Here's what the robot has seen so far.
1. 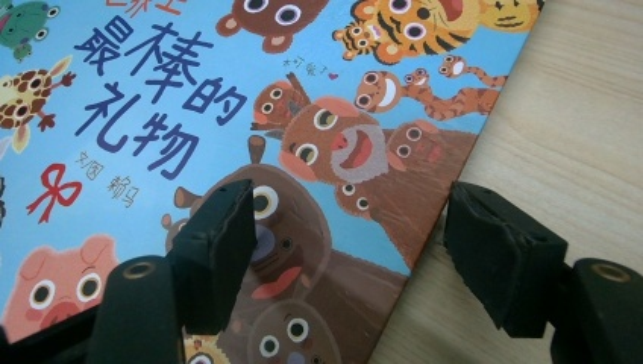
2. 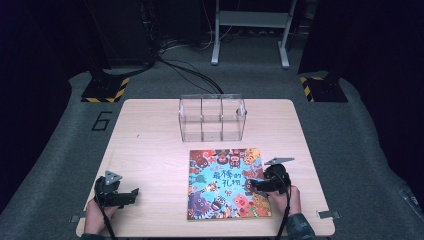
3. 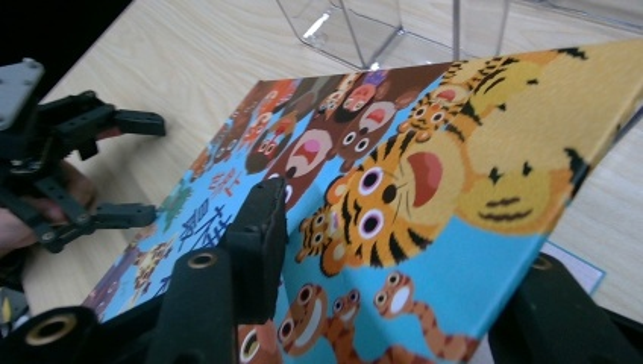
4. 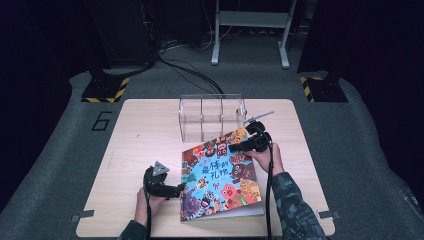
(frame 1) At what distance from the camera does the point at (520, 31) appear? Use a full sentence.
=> Along the camera's viewing axis, the point at (520, 31) is 11.2 cm out.
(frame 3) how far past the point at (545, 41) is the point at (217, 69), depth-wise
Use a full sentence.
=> Relative to the camera, the point at (217, 69) is deeper than the point at (545, 41) by 11.3 cm.
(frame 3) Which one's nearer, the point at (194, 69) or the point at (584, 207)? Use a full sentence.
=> Of the point at (194, 69) and the point at (584, 207), the shallower in depth is the point at (584, 207).
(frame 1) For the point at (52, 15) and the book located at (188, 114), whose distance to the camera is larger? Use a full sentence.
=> Out of the point at (52, 15) and the book located at (188, 114), the one further from the camera is the point at (52, 15).
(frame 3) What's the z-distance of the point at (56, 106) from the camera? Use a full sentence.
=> The point at (56, 106) sits 27.5 cm from the camera.
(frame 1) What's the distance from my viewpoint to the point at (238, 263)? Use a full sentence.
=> The distance from the camera to the point at (238, 263) comes out to 7.7 cm.
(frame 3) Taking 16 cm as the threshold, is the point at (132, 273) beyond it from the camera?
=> yes
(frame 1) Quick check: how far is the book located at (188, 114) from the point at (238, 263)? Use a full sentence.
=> The distance separating the book located at (188, 114) and the point at (238, 263) is roughly 7.7 cm.
